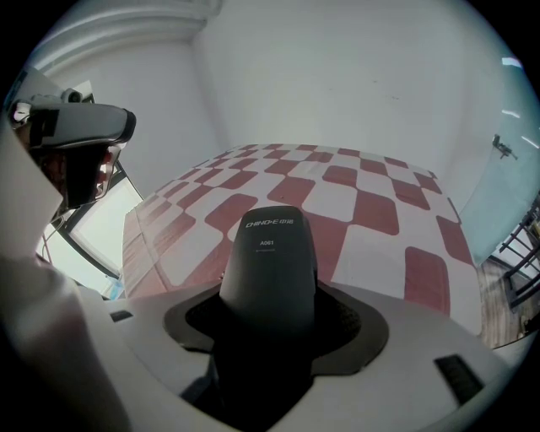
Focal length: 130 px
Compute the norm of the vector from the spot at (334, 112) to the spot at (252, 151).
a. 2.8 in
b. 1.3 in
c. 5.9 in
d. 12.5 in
d.
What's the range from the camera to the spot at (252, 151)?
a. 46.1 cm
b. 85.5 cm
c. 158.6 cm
a.
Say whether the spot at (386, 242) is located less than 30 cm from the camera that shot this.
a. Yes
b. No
a.
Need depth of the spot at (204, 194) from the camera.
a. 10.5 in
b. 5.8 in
a.
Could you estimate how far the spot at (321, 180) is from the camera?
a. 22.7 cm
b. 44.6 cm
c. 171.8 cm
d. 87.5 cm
a.
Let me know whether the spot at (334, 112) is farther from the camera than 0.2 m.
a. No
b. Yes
b.
